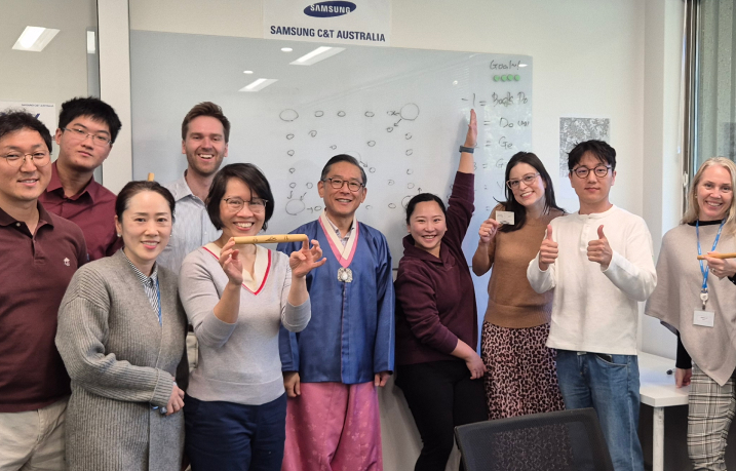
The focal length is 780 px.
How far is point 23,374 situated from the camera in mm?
2355

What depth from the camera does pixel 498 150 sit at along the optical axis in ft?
13.6

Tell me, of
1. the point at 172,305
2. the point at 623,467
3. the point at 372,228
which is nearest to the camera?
the point at 172,305

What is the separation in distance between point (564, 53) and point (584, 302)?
1649mm

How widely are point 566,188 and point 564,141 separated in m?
0.26

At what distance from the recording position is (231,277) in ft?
7.92

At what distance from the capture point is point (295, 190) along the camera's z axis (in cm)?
380

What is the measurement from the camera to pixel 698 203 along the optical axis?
129 inches

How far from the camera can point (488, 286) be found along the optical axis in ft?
12.8

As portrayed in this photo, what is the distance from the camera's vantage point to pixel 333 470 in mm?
3553

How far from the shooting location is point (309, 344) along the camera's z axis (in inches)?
135

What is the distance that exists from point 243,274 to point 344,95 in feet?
4.97

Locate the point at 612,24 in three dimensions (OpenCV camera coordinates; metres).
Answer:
(1.36, -1.18, 4.30)

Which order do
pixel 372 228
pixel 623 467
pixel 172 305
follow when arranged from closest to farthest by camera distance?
pixel 172 305, pixel 623 467, pixel 372 228

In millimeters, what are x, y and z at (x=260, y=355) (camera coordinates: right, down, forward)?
(-361, 404, 2644)

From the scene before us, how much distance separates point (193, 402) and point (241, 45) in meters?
1.83

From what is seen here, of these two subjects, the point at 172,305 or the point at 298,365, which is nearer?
the point at 172,305

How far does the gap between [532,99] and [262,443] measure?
243 centimetres

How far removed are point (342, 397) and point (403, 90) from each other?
1556 mm

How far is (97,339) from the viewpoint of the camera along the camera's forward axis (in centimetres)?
233

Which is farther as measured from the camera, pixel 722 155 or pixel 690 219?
pixel 722 155

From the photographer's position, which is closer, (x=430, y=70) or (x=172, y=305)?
(x=172, y=305)

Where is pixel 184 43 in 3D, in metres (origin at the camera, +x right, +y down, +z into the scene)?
(-0.83, -0.87, 3.63)
